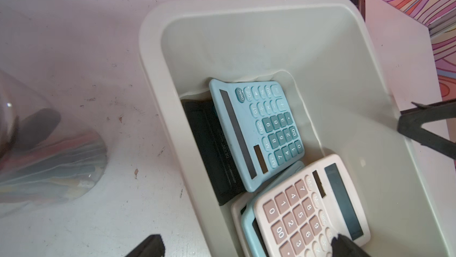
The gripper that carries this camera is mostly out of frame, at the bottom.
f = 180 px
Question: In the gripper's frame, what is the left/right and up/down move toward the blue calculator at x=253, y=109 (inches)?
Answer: right: 0.4 in, up: 0.9 in

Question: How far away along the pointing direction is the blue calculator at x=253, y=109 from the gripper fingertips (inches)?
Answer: around 5.8 in

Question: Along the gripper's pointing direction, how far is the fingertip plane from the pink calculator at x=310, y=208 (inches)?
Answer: around 3.6 in

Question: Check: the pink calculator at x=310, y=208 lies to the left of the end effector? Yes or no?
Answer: no

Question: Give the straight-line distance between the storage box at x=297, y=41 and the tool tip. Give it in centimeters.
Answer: around 19.4 cm

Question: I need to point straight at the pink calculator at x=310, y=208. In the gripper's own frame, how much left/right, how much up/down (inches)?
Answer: right: 3.0 in, down: 2.7 in

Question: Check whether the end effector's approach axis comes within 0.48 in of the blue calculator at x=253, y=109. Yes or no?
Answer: no

